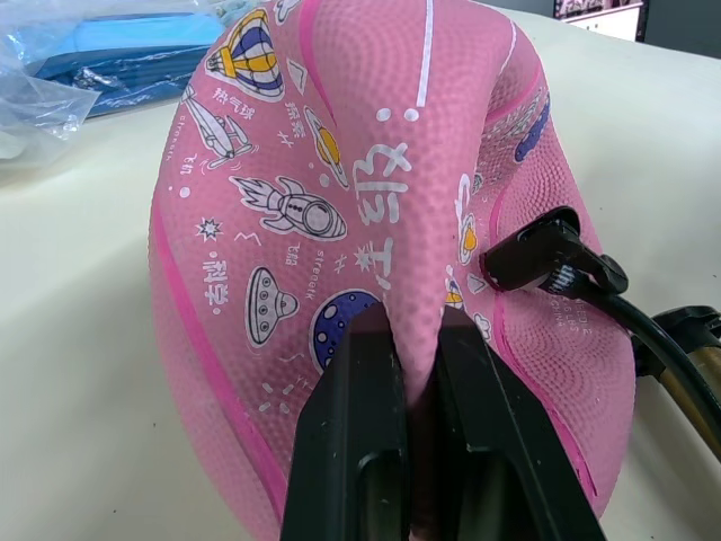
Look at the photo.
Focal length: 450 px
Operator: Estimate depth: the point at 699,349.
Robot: 18.8 cm
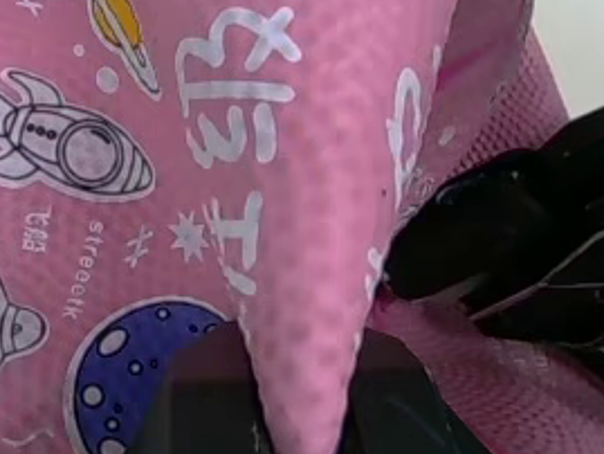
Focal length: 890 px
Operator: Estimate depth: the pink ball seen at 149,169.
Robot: 12.5 cm
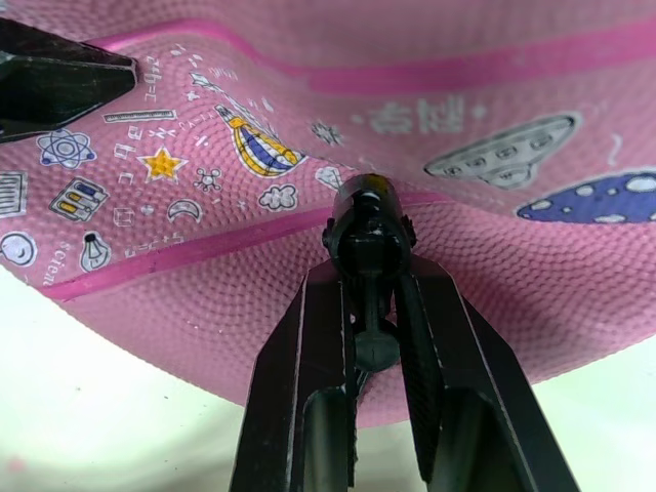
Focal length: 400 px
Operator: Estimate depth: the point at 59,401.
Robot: 16.6 cm
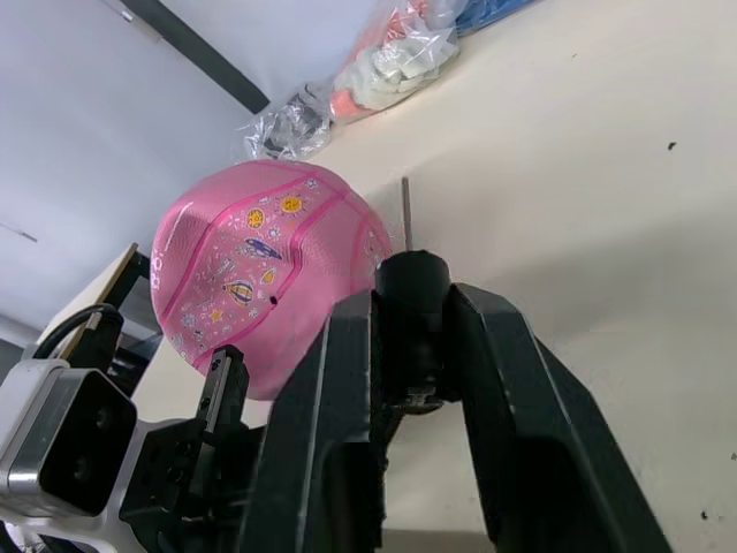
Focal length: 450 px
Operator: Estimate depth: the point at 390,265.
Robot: 9.9 cm
